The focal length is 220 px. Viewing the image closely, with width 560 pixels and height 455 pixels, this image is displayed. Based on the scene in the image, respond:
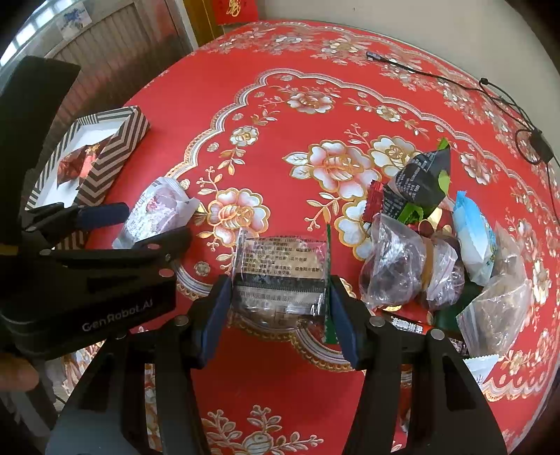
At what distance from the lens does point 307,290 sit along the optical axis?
0.104 m

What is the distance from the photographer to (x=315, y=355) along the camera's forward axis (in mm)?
115

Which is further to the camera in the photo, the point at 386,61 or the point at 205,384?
the point at 386,61

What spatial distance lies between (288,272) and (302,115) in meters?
0.154

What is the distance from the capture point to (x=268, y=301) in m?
0.104

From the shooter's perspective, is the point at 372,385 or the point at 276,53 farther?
the point at 276,53

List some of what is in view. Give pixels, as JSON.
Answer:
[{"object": "clear printed biscuit packet", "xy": [282, 277]}]

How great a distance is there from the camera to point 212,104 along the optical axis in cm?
20.9

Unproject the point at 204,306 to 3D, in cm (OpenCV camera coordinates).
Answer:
(-3.2, 3.4, 8.6)

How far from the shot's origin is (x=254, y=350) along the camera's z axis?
4.72 inches

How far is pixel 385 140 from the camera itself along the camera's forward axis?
6.65 inches

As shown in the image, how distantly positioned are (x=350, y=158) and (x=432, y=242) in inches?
3.76

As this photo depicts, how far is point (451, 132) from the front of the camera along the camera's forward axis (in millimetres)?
171

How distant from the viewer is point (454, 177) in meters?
0.150

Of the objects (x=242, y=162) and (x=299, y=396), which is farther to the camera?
(x=242, y=162)

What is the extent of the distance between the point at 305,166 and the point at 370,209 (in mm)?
60

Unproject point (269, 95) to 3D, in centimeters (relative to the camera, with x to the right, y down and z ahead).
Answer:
(-0.9, -14.7, 20.4)

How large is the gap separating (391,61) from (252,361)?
43.0cm
